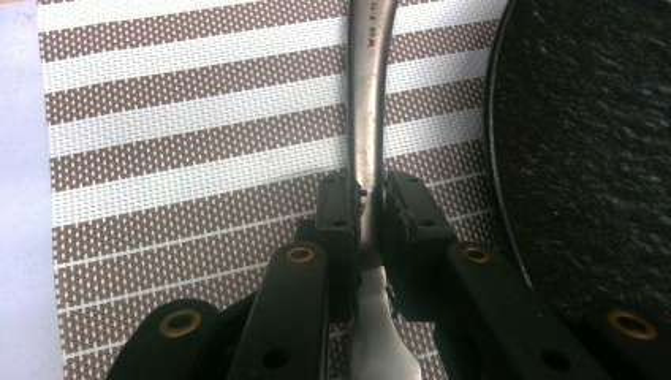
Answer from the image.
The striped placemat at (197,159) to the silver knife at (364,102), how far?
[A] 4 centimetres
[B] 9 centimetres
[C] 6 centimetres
C
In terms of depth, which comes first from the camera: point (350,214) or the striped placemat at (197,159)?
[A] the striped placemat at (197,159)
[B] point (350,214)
B
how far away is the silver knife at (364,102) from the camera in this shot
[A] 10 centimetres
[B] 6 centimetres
A
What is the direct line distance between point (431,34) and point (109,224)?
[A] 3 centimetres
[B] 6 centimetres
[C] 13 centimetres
C
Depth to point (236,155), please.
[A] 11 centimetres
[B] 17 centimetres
A
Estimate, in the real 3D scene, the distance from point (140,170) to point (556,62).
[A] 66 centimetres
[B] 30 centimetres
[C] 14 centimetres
C
